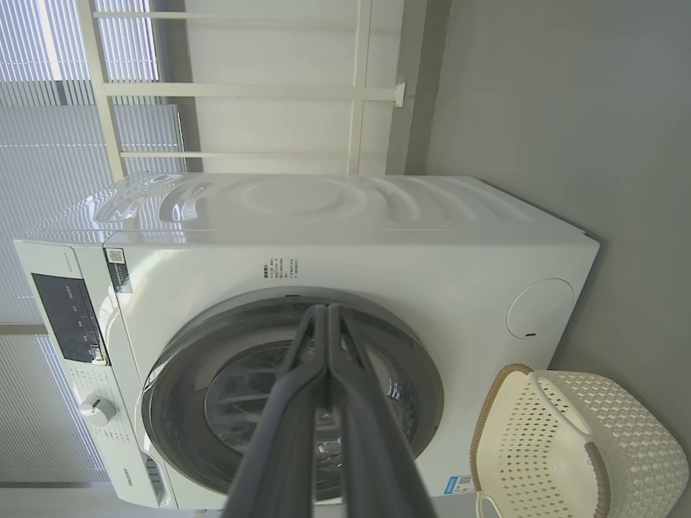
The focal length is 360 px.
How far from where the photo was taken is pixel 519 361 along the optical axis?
57.0 cm

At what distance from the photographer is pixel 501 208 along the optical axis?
587 millimetres

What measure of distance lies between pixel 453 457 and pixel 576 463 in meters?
0.20

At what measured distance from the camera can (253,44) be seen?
0.98 metres

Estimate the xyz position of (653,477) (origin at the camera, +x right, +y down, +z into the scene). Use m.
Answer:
(0.313, 0.222, 0.370)

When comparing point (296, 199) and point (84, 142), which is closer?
point (296, 199)

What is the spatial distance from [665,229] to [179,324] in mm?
608

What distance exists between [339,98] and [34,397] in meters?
1.77

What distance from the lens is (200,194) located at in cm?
57.1

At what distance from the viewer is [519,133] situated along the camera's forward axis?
709 millimetres

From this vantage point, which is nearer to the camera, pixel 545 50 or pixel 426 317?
pixel 426 317

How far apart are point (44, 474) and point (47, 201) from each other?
4.948 ft

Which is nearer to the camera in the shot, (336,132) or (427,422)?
(427,422)

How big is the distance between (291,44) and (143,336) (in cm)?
90.8

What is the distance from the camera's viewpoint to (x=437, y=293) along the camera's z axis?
48.8cm

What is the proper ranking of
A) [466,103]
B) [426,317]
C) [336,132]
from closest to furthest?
[426,317]
[466,103]
[336,132]

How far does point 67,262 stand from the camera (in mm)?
412

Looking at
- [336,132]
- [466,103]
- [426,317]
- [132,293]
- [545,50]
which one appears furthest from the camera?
[336,132]

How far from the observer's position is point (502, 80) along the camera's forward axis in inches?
30.08

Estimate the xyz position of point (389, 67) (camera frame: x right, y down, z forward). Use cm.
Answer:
(12.9, -57.1, 106.7)

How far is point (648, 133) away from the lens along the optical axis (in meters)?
0.45

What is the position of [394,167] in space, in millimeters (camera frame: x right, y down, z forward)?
(151, -289, 1137)

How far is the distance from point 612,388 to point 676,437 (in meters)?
0.07
